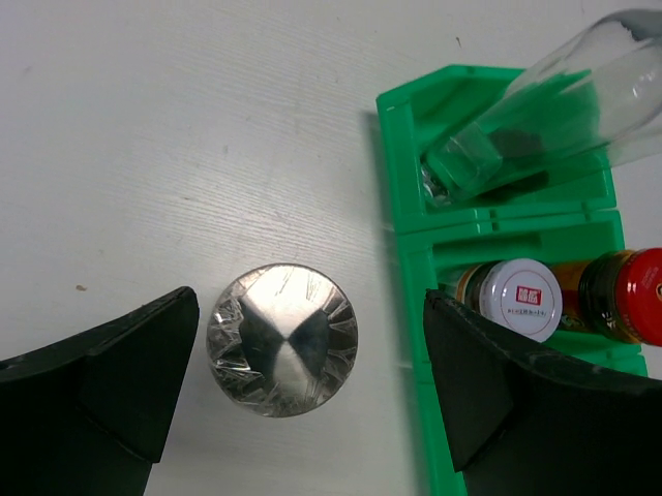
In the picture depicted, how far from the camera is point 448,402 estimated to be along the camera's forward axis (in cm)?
11.9

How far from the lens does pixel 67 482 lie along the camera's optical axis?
0.257 ft

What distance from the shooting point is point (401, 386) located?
1.165ft

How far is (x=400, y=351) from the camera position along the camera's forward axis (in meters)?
0.36

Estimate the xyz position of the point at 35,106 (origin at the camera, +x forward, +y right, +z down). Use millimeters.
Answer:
(301, -216, -109)

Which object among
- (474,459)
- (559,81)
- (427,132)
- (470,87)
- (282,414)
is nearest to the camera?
(474,459)

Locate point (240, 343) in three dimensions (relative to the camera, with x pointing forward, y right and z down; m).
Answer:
(0.174, -0.036, 0.039)

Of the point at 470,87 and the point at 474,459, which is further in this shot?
the point at 470,87

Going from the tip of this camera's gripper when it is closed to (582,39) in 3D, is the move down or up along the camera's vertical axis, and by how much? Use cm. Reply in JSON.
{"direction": "up", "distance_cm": 12.7}

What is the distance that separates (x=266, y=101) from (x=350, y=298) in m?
0.18

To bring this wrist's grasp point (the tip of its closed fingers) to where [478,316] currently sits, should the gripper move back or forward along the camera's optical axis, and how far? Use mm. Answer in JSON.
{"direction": "back", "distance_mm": 37}

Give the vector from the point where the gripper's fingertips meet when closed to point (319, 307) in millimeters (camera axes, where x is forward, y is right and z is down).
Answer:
(35, 3, 8)

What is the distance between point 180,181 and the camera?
32.3 cm

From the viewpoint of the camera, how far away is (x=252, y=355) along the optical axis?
175 mm

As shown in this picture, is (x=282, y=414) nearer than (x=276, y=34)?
Yes

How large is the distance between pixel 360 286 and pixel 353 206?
71mm

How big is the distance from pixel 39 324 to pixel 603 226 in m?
0.45

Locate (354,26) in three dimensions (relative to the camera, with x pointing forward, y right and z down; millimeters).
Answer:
(376, 29, -210)

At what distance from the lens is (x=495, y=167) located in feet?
0.98

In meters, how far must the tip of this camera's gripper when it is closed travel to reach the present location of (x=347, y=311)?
0.04

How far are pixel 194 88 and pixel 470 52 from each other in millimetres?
273

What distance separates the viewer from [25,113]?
299 mm

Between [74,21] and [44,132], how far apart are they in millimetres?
93

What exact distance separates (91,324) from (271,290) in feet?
0.63

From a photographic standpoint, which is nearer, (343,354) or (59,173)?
(343,354)

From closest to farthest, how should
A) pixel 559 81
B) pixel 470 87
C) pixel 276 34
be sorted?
1. pixel 559 81
2. pixel 470 87
3. pixel 276 34

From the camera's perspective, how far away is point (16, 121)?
297 millimetres
